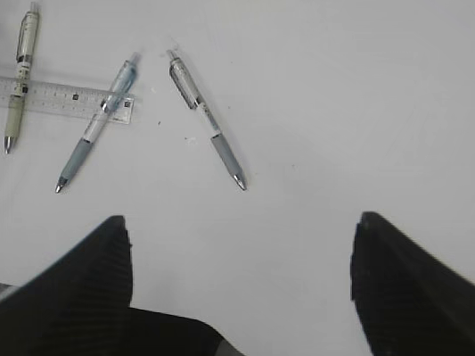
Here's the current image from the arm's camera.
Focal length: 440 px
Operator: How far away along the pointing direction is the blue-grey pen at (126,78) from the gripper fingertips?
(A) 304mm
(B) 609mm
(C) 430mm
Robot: (A) 304mm
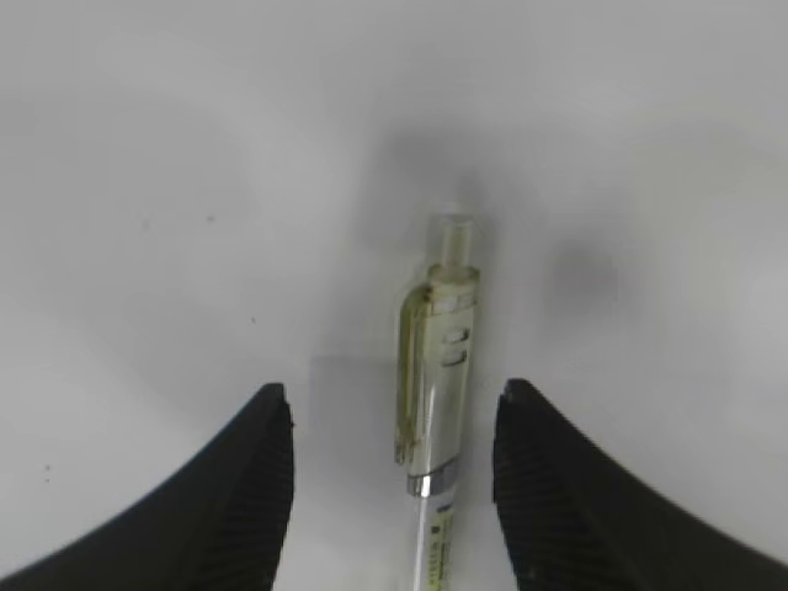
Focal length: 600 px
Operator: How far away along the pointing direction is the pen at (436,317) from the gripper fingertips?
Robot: 8mm.
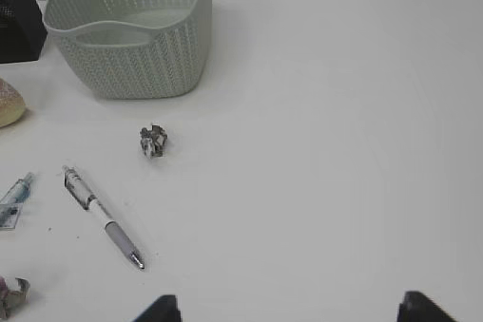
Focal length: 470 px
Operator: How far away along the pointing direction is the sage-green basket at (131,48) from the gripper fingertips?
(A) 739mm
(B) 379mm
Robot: (B) 379mm
